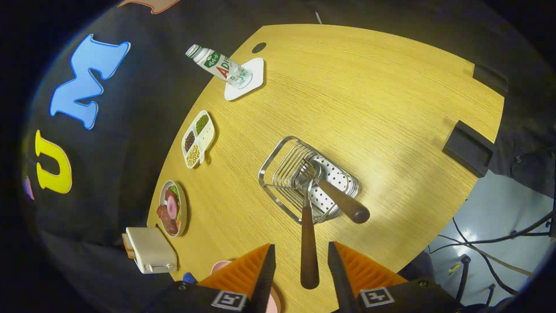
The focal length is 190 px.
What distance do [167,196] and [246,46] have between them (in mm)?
707

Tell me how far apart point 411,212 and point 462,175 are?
9.4cm

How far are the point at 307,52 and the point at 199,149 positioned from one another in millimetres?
413

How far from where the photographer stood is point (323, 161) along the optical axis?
272 millimetres

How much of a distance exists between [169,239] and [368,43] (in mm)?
910

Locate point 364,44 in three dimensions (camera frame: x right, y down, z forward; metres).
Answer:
(0.175, -0.291, 0.311)

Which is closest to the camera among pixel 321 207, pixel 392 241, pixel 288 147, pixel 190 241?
pixel 392 241

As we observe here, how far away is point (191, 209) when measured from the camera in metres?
0.489

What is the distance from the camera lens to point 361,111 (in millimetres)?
273

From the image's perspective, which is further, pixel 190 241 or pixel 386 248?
pixel 190 241

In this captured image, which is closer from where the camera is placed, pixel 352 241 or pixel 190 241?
pixel 352 241

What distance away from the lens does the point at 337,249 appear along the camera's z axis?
0.119 meters

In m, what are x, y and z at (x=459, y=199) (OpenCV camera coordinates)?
(0.227, 0.057, 0.148)

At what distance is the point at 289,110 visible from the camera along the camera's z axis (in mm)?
366

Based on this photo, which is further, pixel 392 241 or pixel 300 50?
pixel 300 50

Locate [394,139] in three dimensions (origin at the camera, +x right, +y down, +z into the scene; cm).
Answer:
(16.3, -3.1, 22.9)

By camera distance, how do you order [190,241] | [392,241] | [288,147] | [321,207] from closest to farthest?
1. [392,241]
2. [321,207]
3. [288,147]
4. [190,241]

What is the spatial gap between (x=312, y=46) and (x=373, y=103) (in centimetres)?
27.2

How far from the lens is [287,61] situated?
0.432 m

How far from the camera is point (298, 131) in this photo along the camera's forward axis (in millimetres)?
337

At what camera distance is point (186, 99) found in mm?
662

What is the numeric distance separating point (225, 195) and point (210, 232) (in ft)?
0.401

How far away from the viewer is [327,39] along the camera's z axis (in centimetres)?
38.2
